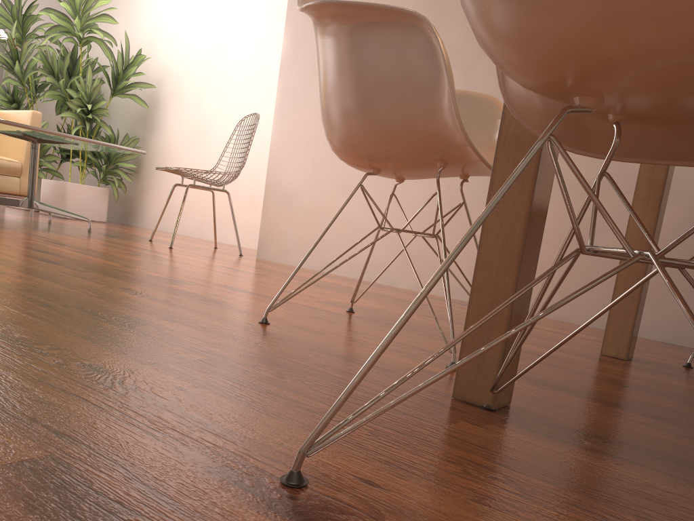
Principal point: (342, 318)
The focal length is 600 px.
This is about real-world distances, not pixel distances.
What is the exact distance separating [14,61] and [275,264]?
3688 mm

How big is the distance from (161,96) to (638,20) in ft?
18.3

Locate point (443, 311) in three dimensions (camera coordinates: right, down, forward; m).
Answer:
(0.39, -0.03, 2.32)

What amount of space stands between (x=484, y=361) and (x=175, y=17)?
5317 mm

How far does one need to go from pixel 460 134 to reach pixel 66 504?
1.01 m

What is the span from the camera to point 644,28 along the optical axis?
1.43ft

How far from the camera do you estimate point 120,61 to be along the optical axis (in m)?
5.20

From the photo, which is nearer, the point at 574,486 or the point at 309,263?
the point at 574,486

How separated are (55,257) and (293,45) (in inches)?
79.5

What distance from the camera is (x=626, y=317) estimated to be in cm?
172

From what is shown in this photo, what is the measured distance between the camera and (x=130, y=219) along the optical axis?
5.73 metres

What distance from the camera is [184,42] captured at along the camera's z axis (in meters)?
5.16

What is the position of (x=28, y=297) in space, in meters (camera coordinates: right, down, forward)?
(-0.71, -0.05, 1.35)

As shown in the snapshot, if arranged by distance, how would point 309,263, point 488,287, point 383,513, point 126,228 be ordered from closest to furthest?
point 383,513 → point 488,287 → point 309,263 → point 126,228

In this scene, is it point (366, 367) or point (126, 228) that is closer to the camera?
point (366, 367)

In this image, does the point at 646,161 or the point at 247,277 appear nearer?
the point at 646,161

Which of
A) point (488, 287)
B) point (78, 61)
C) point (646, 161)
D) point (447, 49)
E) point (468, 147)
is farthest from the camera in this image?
point (78, 61)

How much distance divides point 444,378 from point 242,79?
4240 millimetres

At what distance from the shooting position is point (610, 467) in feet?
2.56

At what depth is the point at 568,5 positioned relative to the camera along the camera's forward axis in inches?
17.9

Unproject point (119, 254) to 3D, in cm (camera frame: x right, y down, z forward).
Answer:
(-100, -29, 269)

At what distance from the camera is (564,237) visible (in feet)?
8.45

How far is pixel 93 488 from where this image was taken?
1.72 feet
